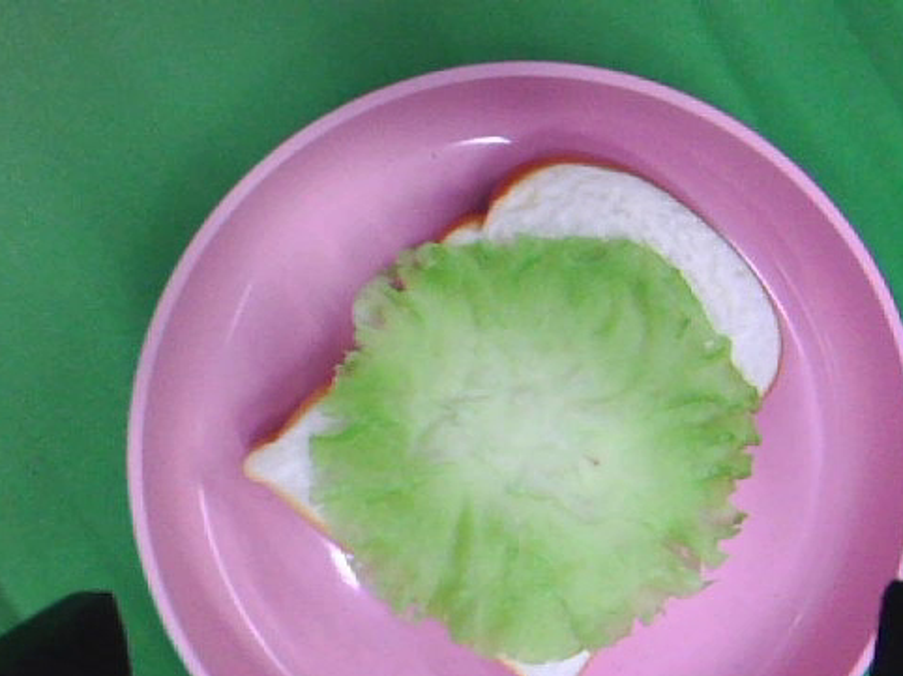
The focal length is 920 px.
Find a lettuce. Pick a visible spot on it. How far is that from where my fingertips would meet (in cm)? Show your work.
Where the fingertips would meet: pixel (499, 650), depth ≈ 12.1 cm
Lettuce: pixel (532, 440), depth ≈ 24.5 cm
Forward = object depth − fingertip depth = 24.5 − 12.1 = 12.4 cm
Right of the fingertips ≈ 0.9 cm
Down from the fingertips ≈ -2.3 cm
Distance = √(forward² + right² + down²) = √(12.4² + 0.9² + (-2.3)²) = 12.6 cm
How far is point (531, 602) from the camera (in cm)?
24.7
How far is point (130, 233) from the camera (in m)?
0.258
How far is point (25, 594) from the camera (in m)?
0.262
